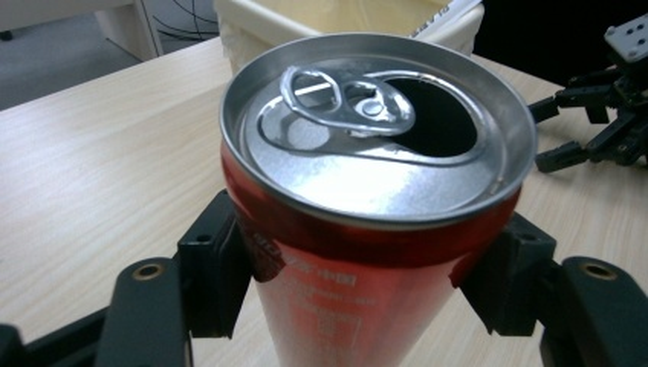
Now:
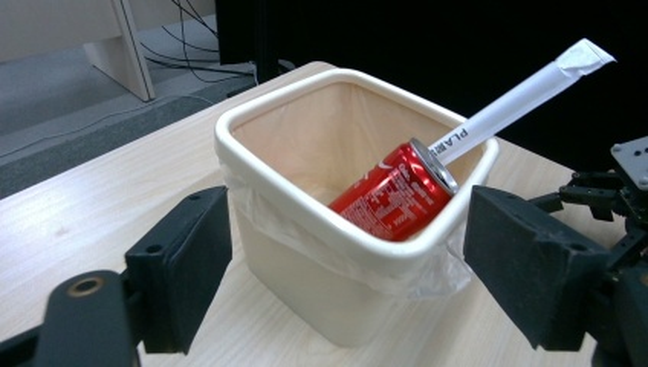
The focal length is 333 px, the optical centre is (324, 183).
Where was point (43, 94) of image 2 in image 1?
[60, 65]
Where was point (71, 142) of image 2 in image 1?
hidden
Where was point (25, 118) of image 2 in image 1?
[44, 87]
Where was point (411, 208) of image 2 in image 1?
hidden
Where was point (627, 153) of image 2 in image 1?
[620, 34]
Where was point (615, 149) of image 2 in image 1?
[608, 32]
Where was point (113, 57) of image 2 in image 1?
[126, 27]
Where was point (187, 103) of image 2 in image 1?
hidden
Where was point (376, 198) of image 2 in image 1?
hidden
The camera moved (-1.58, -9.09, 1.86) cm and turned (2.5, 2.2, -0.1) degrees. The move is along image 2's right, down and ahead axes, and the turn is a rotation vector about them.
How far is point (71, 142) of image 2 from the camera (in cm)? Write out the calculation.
Same point in image 1: hidden, so can't triangulate
Depth by eye ≈ 144.9 cm
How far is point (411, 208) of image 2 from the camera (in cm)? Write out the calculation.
Same point in image 1: hidden, so can't triangulate
Depth by eye ≈ 21.3 cm
